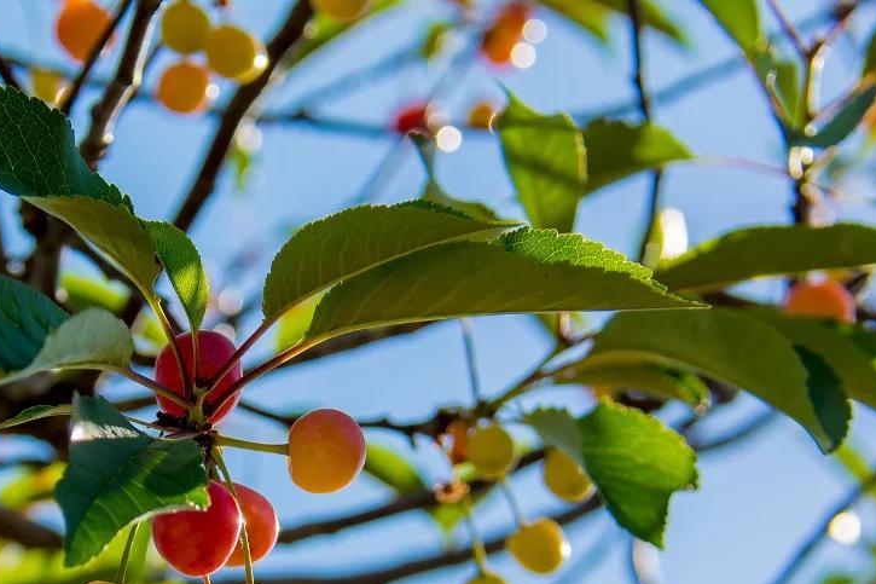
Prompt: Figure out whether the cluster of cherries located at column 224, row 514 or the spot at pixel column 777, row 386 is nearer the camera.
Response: Pretty sure it's the cluster of cherries located at column 224, row 514.

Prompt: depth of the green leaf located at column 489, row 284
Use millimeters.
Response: Roughly 361 mm.

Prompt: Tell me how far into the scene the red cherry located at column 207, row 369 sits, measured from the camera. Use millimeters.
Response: Approximately 399 mm.

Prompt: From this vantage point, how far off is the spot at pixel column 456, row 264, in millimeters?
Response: Looks like 361 mm.

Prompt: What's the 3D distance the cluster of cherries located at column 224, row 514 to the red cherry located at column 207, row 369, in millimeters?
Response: Approximately 41 mm.

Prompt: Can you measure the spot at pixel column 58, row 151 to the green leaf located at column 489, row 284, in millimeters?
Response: My estimate is 82 mm.

